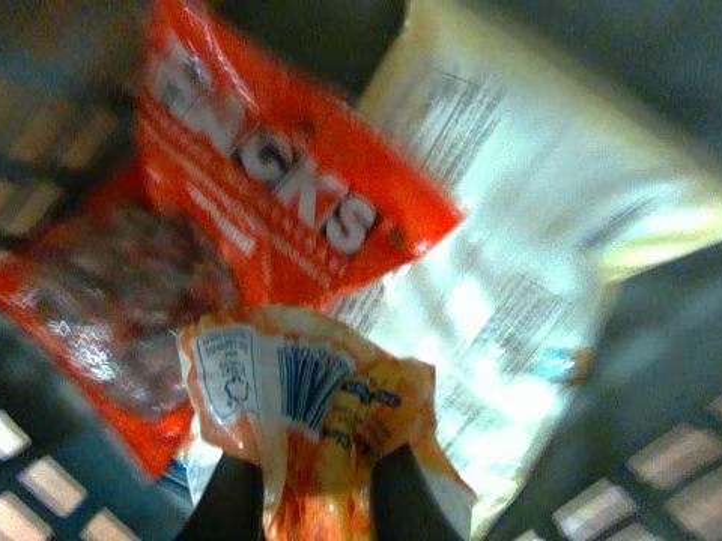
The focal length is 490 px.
The range from the camera to the yellow packet near (315, 394) is 0.080 m.
The direct distance between the yellow packet near (315, 394) and the surface at (417, 190) works out to 0.093 m.
In this image, the depth of the surface at (438, 332) is roughly 0.169 m.
The distance between the lens and the surface at (417, 190) is 0.156 m.
The camera is separated from the surface at (175, 248) by 0.173 m.
Along the camera's viewing axis, the surface at (348, 435) is 0.077 m out.
